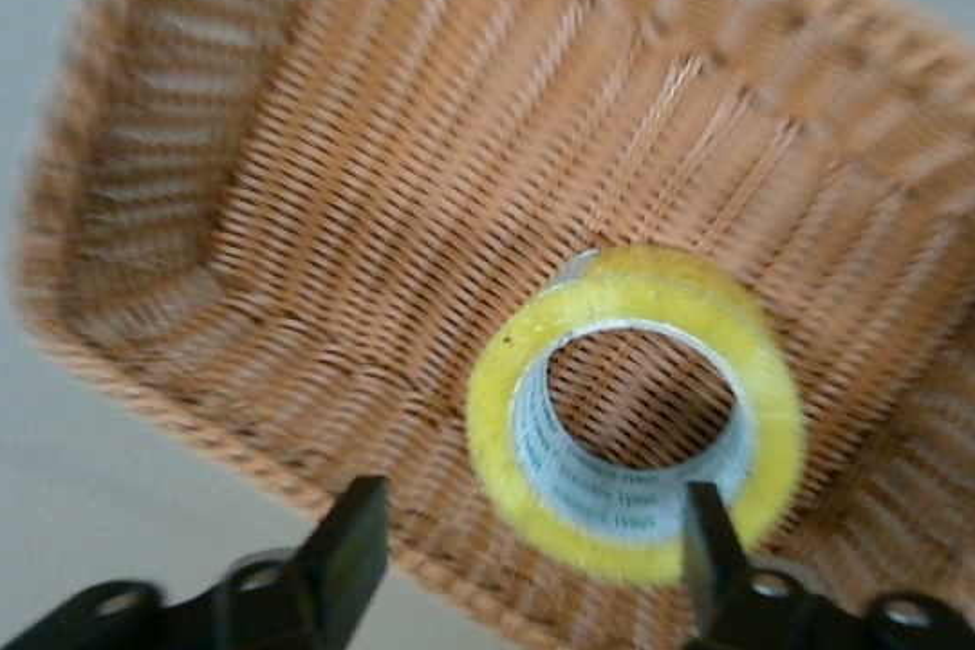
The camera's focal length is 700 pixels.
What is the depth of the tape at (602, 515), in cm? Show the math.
Actual span ≈ 11.1 cm
Opposite edges: (482, 480), (779, 352)
Span in the image = √((779 - 482)² + (480 - 352)²) = 323 px
Distance from the camera = focal length · actual span / span in the image = 700 · 11.1 / 323 = 24.1 cm
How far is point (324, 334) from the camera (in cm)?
30.2
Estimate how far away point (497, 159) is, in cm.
27.4
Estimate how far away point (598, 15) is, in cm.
25.6
